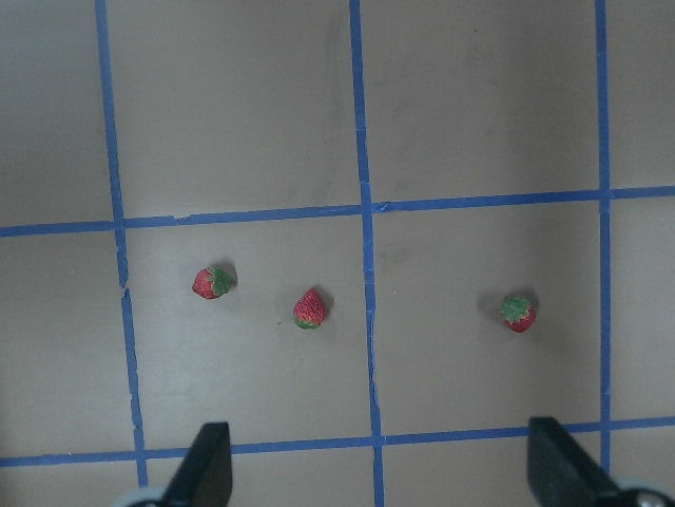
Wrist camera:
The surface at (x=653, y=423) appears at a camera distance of 50.8 cm.
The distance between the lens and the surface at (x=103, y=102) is 47.1 cm.
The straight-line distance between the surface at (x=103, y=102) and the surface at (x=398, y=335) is 36.7 cm.
